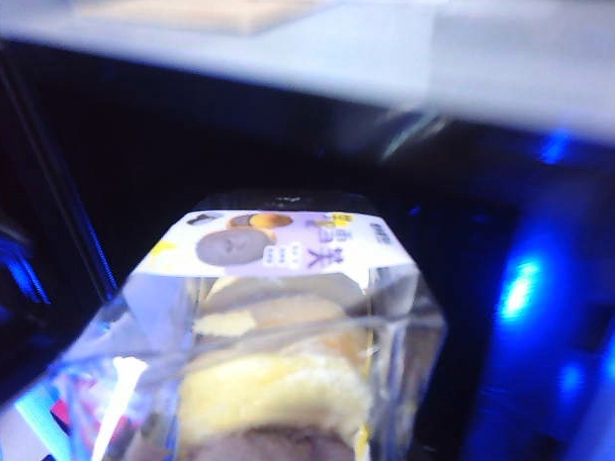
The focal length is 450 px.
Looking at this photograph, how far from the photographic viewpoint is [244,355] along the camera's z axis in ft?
0.282

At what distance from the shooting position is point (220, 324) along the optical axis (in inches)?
3.64

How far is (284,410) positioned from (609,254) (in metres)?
0.117

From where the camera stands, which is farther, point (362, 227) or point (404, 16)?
point (404, 16)

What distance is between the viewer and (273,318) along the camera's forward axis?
91 mm

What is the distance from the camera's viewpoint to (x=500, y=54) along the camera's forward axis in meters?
0.176

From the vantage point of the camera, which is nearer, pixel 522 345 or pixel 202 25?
pixel 522 345

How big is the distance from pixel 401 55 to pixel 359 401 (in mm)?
147

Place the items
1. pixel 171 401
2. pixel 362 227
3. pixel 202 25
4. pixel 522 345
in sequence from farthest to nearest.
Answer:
pixel 202 25, pixel 522 345, pixel 362 227, pixel 171 401

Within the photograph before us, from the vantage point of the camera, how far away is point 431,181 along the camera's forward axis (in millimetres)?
160

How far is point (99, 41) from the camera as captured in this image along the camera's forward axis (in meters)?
0.227

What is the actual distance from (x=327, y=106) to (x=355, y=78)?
0.046ft

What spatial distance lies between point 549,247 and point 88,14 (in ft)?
0.977

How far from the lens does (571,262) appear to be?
147 mm

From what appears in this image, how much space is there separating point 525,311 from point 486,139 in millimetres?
72

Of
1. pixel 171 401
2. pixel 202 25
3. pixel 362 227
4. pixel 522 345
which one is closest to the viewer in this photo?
pixel 171 401

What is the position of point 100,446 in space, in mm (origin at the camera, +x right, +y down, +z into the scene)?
(-36, 37, 78)

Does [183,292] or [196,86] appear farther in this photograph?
[196,86]

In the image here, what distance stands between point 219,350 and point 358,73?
119 mm

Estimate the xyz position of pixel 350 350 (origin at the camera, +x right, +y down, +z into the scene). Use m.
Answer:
(0.008, 0.023, 0.085)

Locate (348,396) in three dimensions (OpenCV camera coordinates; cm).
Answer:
(0.7, 2.9, 8.0)

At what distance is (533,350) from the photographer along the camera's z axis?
0.176 metres

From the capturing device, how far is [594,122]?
0.123 m
